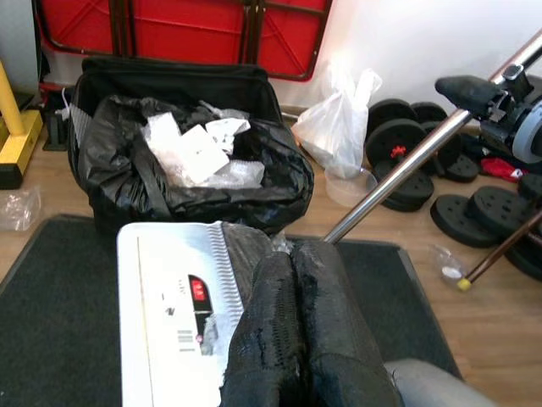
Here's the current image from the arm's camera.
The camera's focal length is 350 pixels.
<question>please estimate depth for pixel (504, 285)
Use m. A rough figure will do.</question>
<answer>0.95 m</answer>
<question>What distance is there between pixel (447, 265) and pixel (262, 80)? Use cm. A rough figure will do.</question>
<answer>72 cm</answer>
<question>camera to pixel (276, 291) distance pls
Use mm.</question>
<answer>74 mm</answer>
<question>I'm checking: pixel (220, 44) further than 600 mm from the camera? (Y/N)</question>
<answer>Y</answer>
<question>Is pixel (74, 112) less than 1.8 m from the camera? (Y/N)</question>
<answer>Y</answer>
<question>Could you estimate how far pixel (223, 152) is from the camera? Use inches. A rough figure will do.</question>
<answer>32 in</answer>
